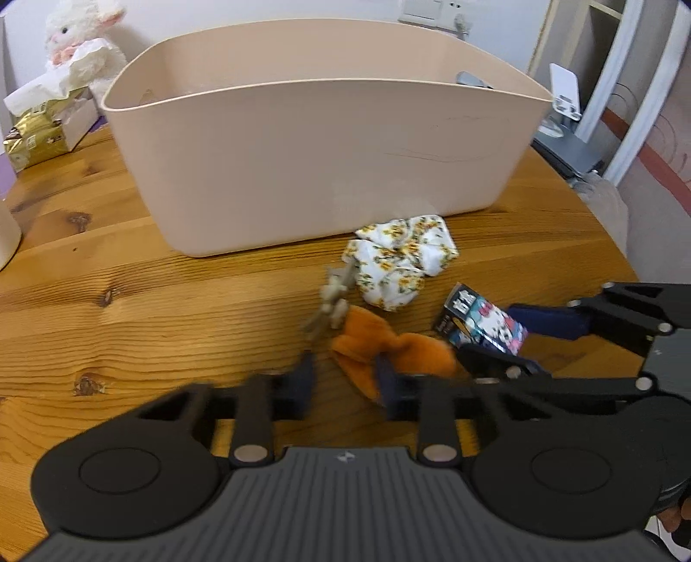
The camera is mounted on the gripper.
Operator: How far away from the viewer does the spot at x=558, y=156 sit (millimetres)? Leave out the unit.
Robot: 470
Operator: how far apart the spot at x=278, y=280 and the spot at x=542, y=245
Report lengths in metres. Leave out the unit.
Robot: 0.225
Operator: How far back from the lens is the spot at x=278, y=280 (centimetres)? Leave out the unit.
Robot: 20.0
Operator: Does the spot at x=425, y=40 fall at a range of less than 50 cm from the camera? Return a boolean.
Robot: True
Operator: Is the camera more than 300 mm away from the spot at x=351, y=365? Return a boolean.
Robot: False
